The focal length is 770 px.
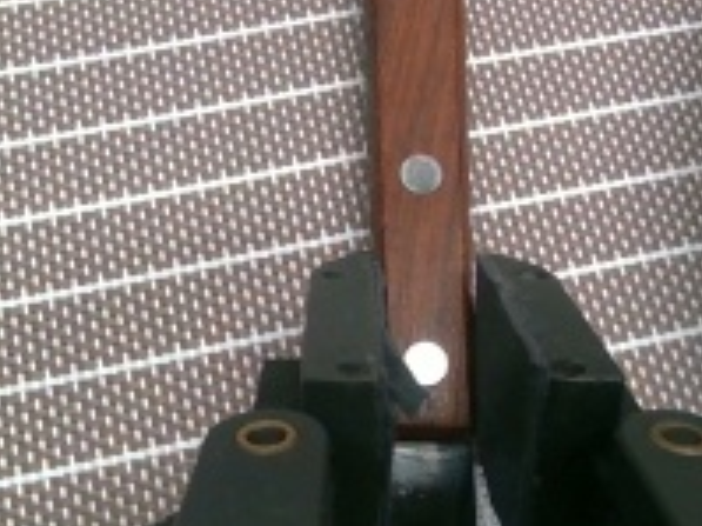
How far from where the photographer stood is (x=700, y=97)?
0.420ft

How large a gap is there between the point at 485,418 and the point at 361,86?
0.062 m

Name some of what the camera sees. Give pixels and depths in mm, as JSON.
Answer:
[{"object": "striped placemat", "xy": [128, 153], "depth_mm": 121}]

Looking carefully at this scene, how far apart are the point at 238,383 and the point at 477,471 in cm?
3.7

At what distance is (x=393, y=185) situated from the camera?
0.097m

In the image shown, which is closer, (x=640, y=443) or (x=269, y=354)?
(x=640, y=443)

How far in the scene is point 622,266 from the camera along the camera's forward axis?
0.118 m

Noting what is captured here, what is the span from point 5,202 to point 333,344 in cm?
6.7

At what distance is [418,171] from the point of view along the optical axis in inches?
3.84

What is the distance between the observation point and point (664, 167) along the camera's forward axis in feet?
0.405

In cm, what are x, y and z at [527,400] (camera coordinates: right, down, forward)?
(1.8, 1.4, 7.6)

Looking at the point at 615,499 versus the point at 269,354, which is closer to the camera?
the point at 615,499

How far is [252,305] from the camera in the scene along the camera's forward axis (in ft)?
0.372

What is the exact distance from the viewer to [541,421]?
7.4 centimetres

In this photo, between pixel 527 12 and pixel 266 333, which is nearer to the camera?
pixel 266 333

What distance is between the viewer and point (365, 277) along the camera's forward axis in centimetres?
9.1

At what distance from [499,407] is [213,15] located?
0.273ft

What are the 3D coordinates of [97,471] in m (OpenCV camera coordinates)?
(-0.035, 0.029, 0.105)
